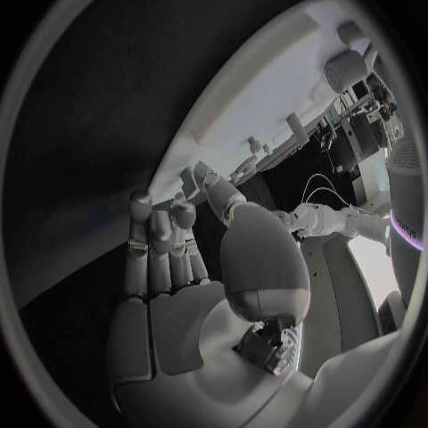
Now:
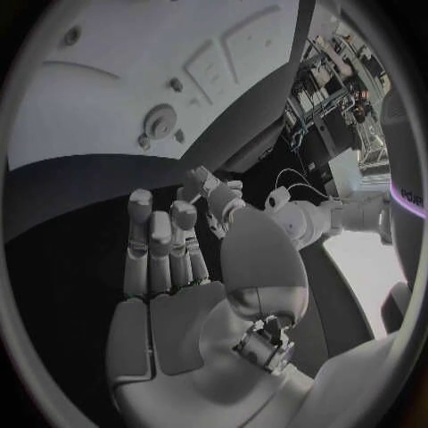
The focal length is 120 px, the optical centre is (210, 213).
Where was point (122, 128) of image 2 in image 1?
[227, 173]
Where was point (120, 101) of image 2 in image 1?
[236, 161]
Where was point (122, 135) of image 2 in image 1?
[224, 176]
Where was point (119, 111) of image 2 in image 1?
[232, 166]
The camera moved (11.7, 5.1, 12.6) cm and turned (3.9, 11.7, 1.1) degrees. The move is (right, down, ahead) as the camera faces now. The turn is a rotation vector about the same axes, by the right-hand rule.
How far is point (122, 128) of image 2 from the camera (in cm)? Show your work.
Same point in image 1: (227, 173)
Lens distortion: too large to triangulate
Depth by eye ≈ 13.7 cm
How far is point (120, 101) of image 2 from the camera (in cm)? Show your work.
Same point in image 1: (236, 161)
Lens distortion: too large to triangulate
Depth by eye ≈ 10.1 cm
